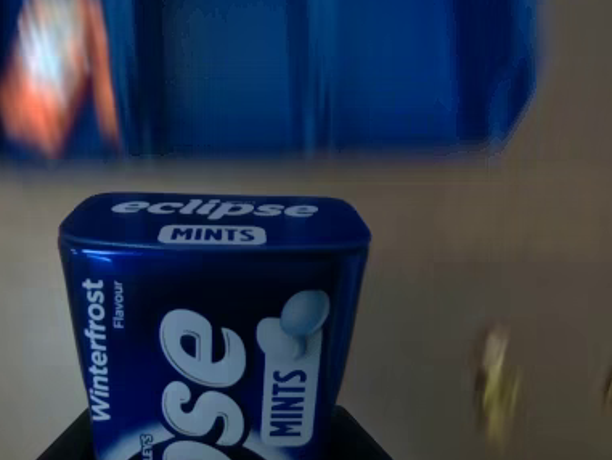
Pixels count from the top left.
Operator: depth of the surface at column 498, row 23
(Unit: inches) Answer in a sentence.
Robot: From the lens, the surface at column 498, row 23 is about 11in away.
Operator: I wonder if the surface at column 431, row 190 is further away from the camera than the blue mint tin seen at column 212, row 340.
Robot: yes
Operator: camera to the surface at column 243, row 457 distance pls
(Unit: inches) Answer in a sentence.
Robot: The range from the camera to the surface at column 243, row 457 is 3in.
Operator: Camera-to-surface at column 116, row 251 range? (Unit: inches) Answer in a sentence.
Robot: The image puts the surface at column 116, row 251 at a depth of 2in.
